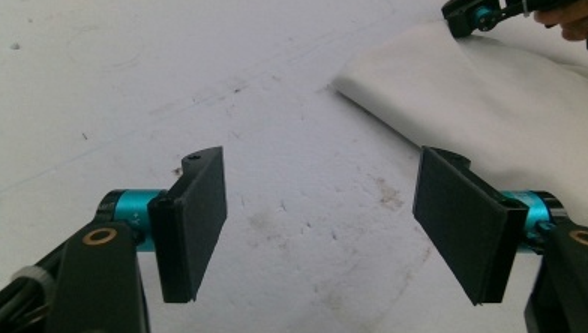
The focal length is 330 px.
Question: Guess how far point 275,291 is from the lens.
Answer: roughly 6in

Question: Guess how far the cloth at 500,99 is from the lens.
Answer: roughly 10in

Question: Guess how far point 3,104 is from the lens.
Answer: roughly 7in

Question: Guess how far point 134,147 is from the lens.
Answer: roughly 7in

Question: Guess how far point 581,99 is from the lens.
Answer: roughly 11in

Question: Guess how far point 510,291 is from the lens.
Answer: roughly 6in

